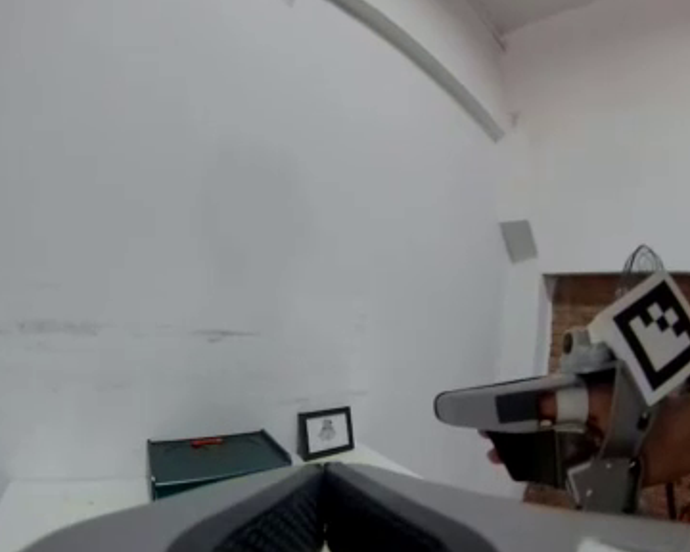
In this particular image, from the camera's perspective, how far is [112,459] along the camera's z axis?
0.345 meters

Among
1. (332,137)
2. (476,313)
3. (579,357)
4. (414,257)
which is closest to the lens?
(579,357)

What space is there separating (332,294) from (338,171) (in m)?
0.315

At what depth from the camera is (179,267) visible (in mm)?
476

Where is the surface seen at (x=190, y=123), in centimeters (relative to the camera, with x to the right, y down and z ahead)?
(-29.4, -31.4, 50.9)

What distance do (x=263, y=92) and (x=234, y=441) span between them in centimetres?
76.7

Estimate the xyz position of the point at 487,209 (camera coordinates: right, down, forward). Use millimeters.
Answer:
(657, -317, 1300)

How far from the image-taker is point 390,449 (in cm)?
78.0

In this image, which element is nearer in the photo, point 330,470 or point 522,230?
point 330,470

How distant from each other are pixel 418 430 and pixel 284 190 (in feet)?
2.740

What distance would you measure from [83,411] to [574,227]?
1873 millimetres

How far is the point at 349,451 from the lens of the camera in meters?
0.630

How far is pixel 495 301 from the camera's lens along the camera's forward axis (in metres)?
1.292

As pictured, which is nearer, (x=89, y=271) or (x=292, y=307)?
(x=89, y=271)

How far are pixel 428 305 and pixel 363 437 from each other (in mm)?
465

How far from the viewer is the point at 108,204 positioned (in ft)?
1.329

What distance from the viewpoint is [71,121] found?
0.366m

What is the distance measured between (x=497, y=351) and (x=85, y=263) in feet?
5.023

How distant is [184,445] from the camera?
16.44 inches

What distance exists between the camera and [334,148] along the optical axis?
73.7cm

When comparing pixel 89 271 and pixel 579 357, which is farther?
pixel 89 271

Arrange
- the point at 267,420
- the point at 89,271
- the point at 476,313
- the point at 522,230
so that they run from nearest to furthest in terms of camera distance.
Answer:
1. the point at 89,271
2. the point at 267,420
3. the point at 476,313
4. the point at 522,230

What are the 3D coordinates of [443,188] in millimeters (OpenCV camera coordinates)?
(363, -326, 1060)
